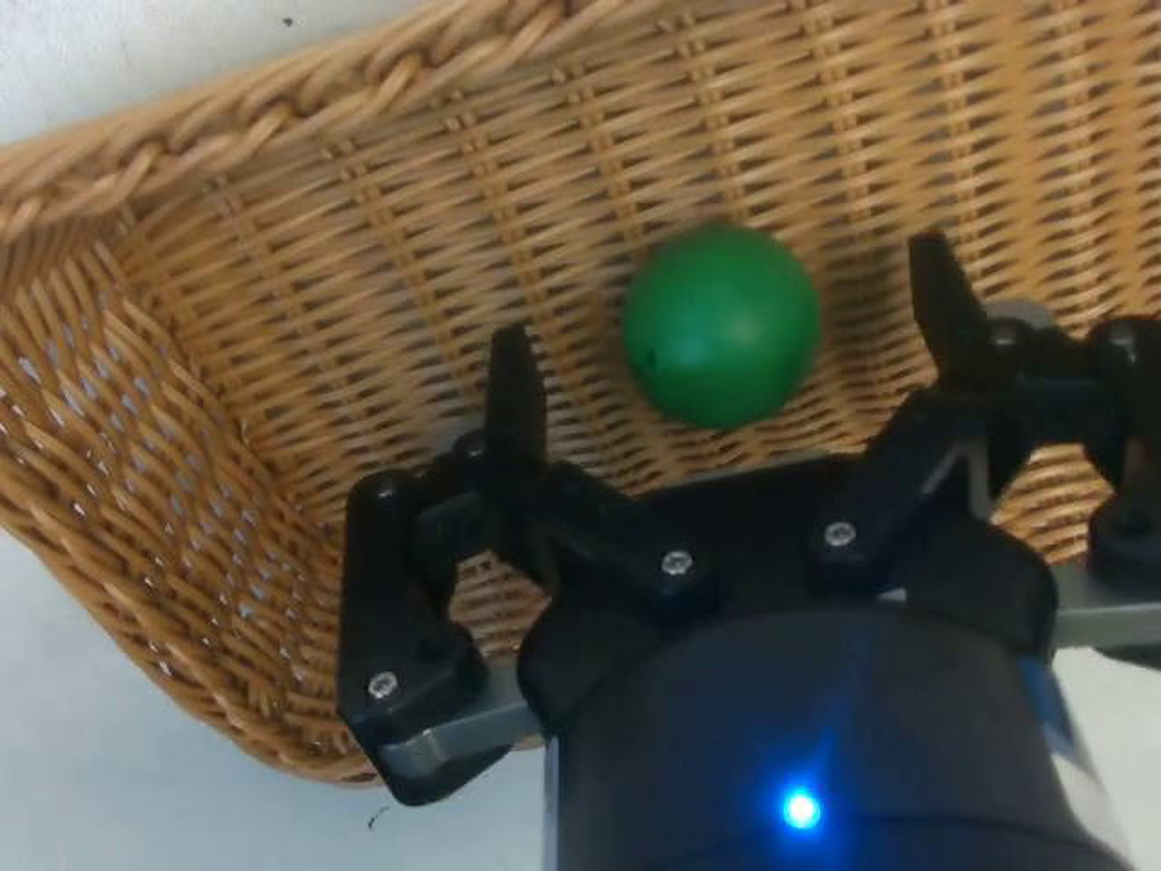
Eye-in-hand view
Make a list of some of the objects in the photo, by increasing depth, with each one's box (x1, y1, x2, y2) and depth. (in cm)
- green ball: [622, 223, 822, 430], 23.6 cm
- brown wicker basket: [0, 0, 1161, 782], 26.5 cm

